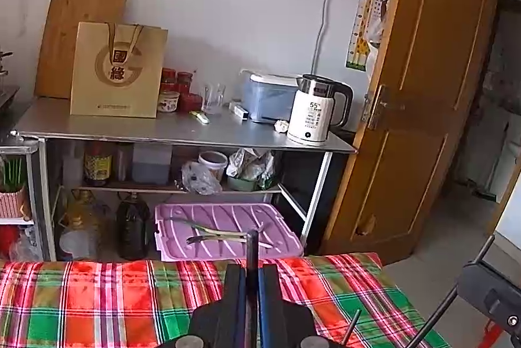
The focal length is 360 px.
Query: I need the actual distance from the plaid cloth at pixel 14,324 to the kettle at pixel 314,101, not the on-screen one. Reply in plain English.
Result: Straight line: 109.8 cm.
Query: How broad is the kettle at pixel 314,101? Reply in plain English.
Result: Approximately 21.2 cm.
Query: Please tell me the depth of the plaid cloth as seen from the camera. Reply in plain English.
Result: The depth is 37.6 cm.
